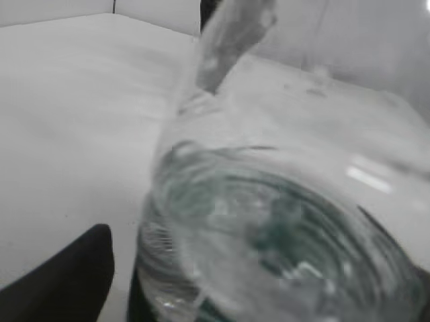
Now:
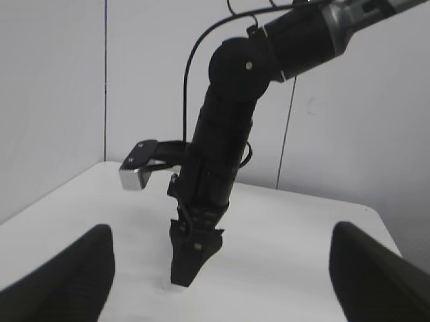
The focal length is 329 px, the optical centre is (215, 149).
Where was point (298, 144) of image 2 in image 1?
[339, 14]
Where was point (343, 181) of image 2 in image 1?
[380, 66]
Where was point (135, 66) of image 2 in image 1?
out of view
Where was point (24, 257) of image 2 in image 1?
[13, 57]
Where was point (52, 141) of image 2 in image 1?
out of view
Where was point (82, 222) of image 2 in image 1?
[84, 47]
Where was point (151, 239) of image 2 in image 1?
[163, 73]
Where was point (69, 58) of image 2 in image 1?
out of view
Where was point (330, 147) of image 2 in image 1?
[375, 22]
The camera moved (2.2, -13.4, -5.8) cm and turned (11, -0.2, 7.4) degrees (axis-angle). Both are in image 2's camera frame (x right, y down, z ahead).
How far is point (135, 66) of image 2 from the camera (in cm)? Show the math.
Match in image 1: out of view, so can't triangulate
Depth by eye ≈ 67.6 cm
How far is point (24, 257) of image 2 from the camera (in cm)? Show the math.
Match in image 1: (13, 57)
Lens distortion: small
With the camera's turn undone = (13, 57) rotated by (-11, 0.2, -7.4) degrees = (14, 148)
Shift in y = 148 − 257 = -109 px
Pixels from centre = 148 − 149 = -1 px
Depth = (focal length × move down − pixels from centre × move ahead) / shift = (329 × (-13.4) − (-1) × (-5.8)) / (-109) = (-4408.6 − 5.8) / (-109) = -4414.4 / (-109) = 40.5 cm
